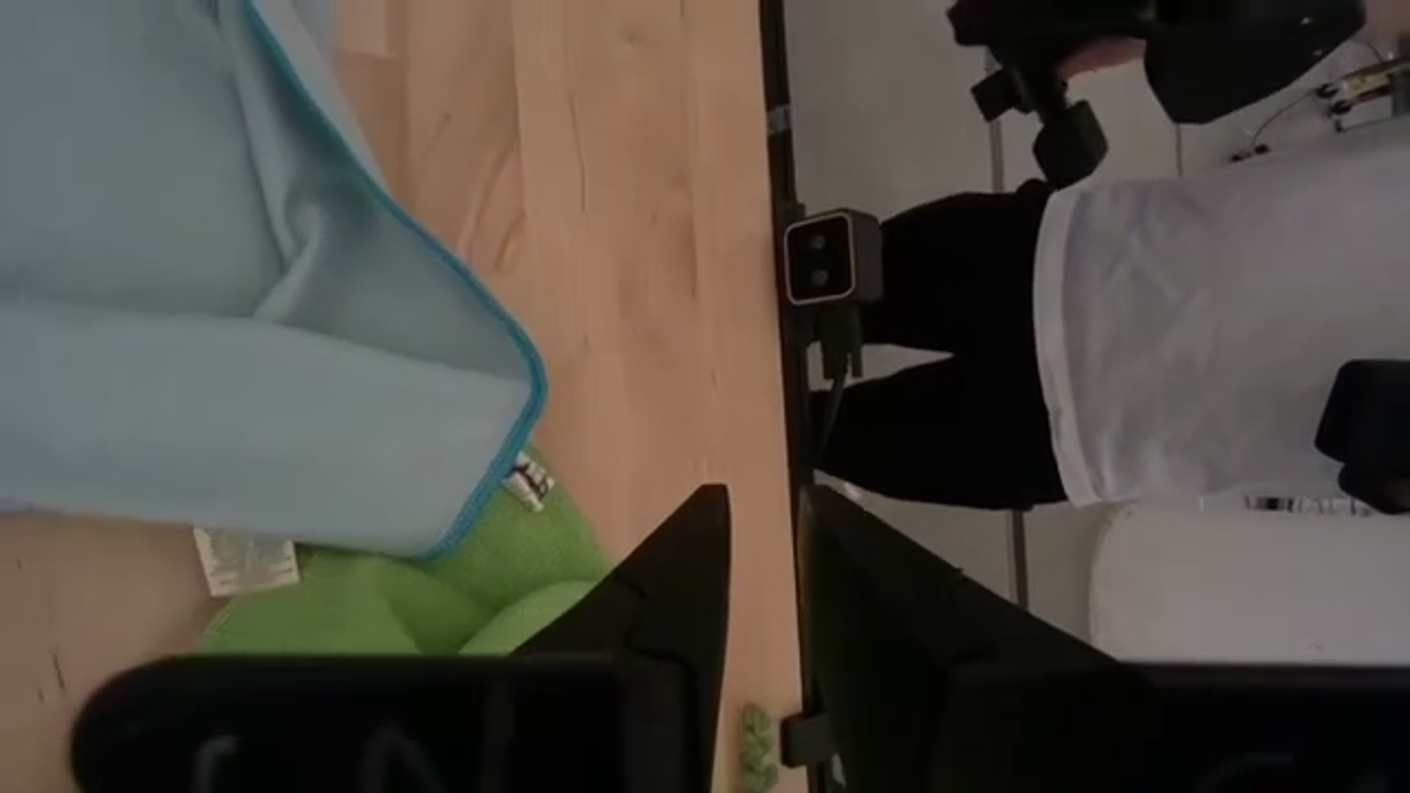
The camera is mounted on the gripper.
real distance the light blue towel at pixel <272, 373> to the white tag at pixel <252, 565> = 2.5 inches
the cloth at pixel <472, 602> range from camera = 10.6 inches
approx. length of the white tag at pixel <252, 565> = 1.1 inches
